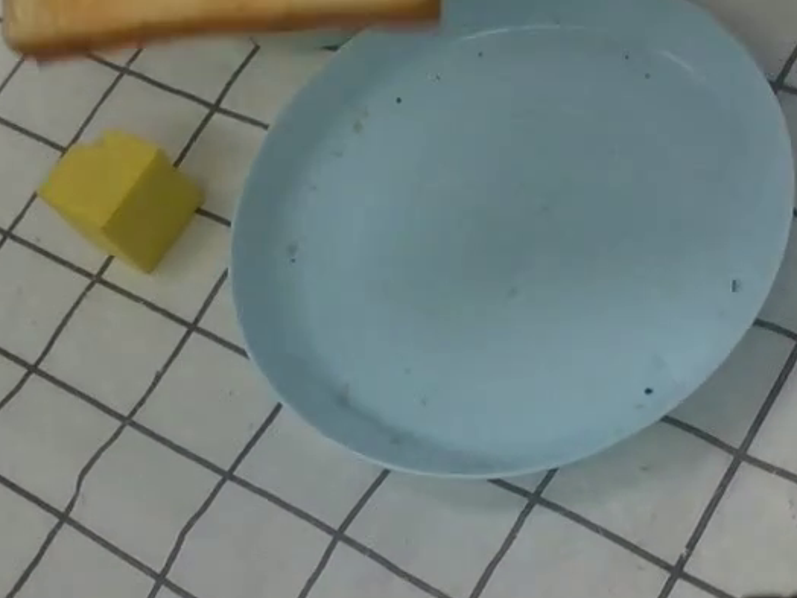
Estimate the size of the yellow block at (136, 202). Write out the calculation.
Physical size ≈ 4.9 cm
Opposite edges: (66, 150), (178, 234)
Size in pixels = sqrt((178 - 66)^2 + (234 - 150)^2) = 140 px
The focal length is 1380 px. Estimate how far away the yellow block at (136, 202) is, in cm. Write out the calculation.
Distance from the camera = focal length * physical size / size in pixels = 1380 * 4.9 / 140 = 48.3 cm
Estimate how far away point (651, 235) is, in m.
0.444
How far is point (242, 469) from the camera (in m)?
0.457
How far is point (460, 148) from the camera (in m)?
0.484
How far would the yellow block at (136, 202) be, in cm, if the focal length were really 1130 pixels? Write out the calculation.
Distance from the camera = focal length * physical size / size in pixels = 1130 * 4.9 / 140 = 39.5 cm
